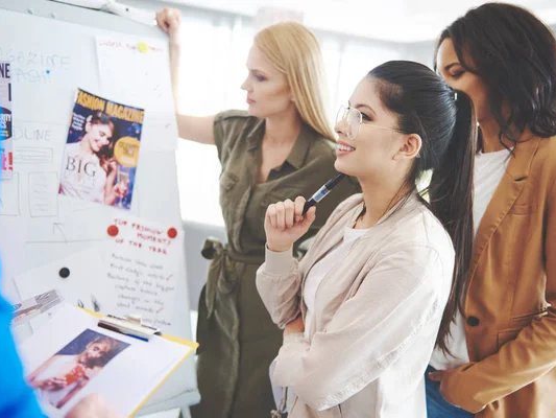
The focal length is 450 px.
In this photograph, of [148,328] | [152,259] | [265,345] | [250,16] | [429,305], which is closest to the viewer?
[429,305]

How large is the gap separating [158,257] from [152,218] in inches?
4.2

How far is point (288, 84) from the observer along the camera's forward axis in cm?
143

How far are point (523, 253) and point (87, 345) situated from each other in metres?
0.95

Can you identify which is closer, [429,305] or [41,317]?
[429,305]

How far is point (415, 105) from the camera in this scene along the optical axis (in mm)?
909

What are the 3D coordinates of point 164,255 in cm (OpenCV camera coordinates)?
(-32, 13, 125)

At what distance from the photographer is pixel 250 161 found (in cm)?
151

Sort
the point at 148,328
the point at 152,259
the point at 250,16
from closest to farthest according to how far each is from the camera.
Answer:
the point at 148,328, the point at 152,259, the point at 250,16

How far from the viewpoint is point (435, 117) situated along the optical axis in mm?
922

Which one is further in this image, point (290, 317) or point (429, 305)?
point (290, 317)

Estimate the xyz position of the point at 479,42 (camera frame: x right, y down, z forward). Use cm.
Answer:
(47, -38, 104)

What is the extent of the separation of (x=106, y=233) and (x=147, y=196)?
0.49 feet

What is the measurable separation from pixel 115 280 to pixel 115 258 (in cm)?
6

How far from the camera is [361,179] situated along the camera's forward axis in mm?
995

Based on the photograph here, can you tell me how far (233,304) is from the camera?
1.48 meters

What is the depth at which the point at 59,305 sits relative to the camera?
1073 mm

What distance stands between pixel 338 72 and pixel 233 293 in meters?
2.42

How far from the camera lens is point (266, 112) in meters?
1.45

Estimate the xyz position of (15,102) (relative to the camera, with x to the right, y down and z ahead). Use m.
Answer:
(-0.61, -0.25, 1.05)

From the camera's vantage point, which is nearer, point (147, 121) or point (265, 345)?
point (147, 121)

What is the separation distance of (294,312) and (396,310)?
40cm

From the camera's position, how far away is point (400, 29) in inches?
122
